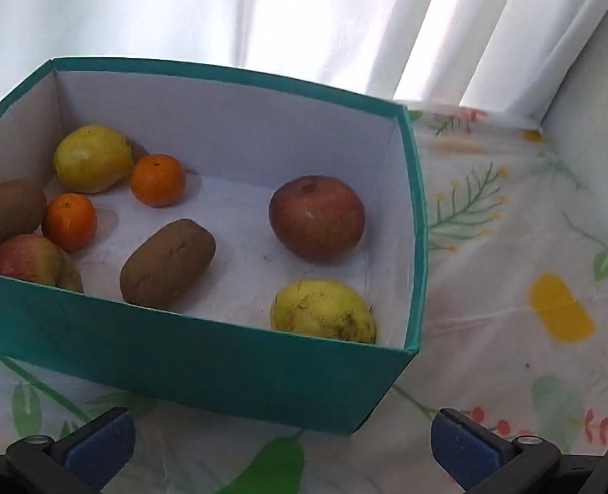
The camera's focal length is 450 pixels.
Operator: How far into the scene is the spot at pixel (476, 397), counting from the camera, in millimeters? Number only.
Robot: 290
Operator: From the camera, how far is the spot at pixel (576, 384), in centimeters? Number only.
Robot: 31.0
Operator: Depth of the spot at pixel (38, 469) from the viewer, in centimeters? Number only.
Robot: 6.6
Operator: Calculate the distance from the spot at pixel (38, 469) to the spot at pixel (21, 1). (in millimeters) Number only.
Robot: 418
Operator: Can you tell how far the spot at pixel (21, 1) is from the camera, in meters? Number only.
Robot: 0.310
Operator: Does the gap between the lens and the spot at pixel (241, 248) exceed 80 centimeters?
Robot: no
